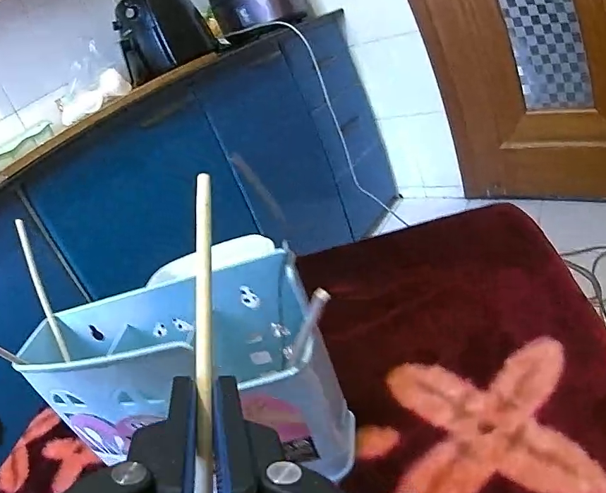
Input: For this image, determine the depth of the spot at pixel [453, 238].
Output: 43.7 cm
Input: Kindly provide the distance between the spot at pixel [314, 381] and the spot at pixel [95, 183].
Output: 69.8 cm
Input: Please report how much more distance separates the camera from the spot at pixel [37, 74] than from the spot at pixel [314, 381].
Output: 84.5 cm
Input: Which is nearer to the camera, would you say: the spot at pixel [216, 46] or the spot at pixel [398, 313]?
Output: The spot at pixel [398, 313]
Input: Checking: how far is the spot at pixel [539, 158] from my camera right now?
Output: 131.8 cm
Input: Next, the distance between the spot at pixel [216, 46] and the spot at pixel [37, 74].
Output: 56.3 cm
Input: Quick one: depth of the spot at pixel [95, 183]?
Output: 75.7 cm
